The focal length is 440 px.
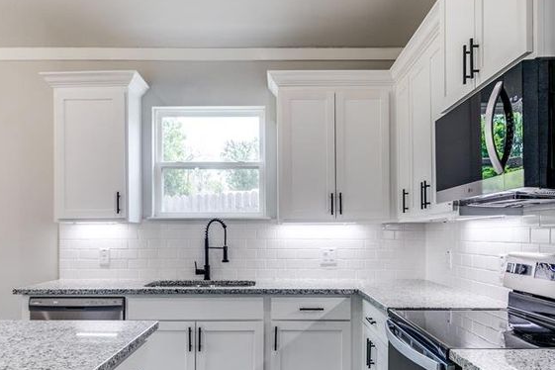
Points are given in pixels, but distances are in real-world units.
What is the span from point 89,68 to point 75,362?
118 inches

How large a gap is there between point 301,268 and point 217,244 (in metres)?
0.69

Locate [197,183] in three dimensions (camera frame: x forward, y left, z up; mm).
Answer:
(3535, 637, 1)

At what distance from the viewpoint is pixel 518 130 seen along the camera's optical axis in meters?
1.38

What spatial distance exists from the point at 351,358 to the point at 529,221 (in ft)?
4.60

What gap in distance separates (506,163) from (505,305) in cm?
103

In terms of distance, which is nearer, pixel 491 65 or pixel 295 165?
pixel 491 65

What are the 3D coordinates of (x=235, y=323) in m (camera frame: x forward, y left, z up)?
(2.78, 0.27, -0.90)

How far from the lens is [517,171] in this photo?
1.37 meters

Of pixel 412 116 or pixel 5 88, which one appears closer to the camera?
pixel 412 116

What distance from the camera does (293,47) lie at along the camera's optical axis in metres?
3.55

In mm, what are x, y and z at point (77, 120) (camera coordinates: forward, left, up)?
(3215, 1418, 448)

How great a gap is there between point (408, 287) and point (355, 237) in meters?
0.70

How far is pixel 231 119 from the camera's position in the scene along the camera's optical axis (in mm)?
3612

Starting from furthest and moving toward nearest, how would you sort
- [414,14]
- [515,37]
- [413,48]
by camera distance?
1. [414,14]
2. [413,48]
3. [515,37]

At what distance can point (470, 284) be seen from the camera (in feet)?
8.28

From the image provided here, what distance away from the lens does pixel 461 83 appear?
184 centimetres

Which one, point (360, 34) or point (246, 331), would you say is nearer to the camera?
point (246, 331)

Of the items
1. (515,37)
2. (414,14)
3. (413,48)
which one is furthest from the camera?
(414,14)

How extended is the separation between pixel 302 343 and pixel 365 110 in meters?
1.67

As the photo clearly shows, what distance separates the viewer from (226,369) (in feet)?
9.04

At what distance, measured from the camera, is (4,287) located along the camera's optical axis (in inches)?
137

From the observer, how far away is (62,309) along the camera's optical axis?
2.80 meters
